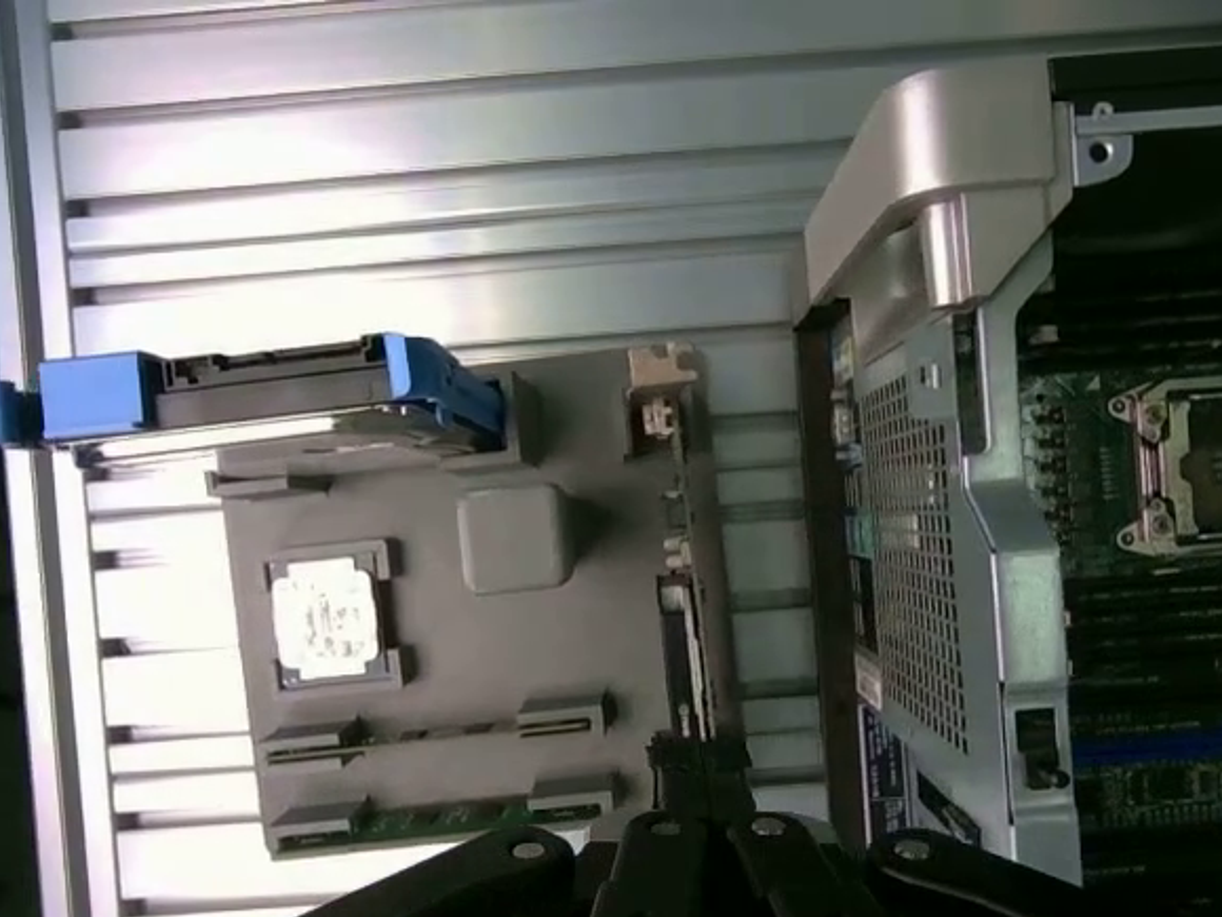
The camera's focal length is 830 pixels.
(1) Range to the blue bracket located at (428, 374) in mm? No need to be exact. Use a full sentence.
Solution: In camera coordinates, the blue bracket located at (428, 374) has a depth of 213 mm.
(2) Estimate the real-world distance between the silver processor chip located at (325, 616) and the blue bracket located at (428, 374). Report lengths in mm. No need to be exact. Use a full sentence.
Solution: Going straight from the silver processor chip located at (325, 616) to the blue bracket located at (428, 374) covers 176 mm.
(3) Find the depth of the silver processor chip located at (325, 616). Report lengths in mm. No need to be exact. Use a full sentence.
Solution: Along the camera's viewing axis, the silver processor chip located at (325, 616) is 348 mm out.
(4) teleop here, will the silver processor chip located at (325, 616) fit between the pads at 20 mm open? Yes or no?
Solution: no
